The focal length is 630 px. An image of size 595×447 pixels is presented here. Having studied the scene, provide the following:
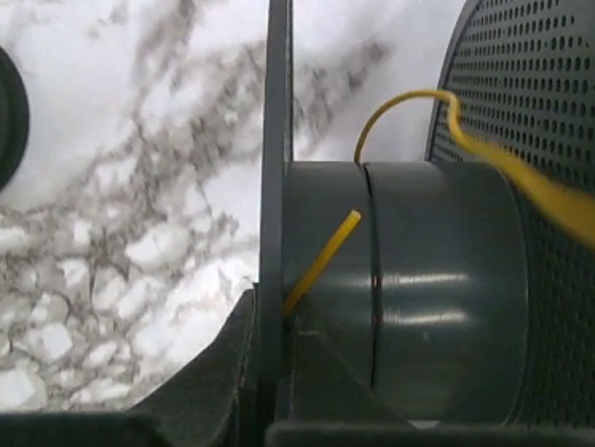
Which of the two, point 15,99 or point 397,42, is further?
point 15,99

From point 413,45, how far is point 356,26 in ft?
0.10

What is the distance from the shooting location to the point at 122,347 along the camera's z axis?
1.198ft

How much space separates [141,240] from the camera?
35.6 centimetres

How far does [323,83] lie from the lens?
1.060ft

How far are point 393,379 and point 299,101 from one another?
19.8 centimetres

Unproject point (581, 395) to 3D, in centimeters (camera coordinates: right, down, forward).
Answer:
(6.0, 3.6, 13.0)

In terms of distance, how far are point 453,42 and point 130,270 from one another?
22.3 cm

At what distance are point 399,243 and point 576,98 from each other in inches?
2.09

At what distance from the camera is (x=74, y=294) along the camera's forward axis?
1.211 feet

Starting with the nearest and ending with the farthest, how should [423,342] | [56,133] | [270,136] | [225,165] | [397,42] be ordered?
[270,136] → [423,342] → [397,42] → [225,165] → [56,133]

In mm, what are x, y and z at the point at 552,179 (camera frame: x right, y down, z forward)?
(61, -10, 148)

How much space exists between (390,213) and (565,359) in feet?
0.18

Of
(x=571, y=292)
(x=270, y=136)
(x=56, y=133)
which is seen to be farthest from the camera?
(x=56, y=133)

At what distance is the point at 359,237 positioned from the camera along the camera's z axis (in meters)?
0.16

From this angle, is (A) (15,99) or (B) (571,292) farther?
(A) (15,99)

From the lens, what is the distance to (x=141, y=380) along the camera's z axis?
365mm

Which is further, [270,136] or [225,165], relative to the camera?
[225,165]

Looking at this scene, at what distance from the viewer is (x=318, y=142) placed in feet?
1.07

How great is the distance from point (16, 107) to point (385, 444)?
0.37 m

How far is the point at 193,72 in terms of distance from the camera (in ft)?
1.11

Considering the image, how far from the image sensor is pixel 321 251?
154 mm

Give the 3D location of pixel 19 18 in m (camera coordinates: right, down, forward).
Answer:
(-0.160, -0.118, 0.360)
